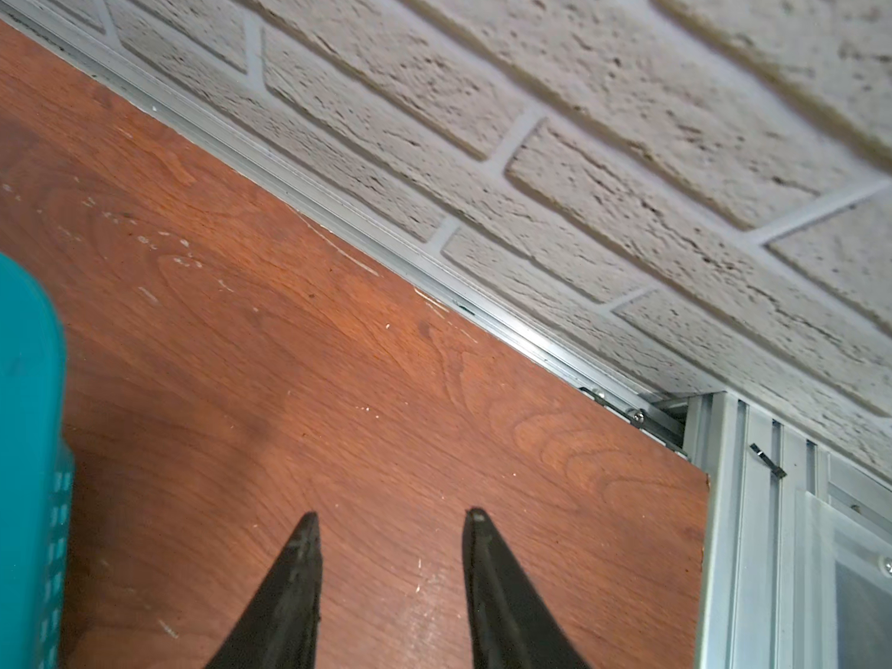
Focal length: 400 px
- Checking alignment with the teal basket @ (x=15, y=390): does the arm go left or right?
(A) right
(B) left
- B
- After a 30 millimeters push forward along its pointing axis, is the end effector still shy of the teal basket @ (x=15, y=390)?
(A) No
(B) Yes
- A
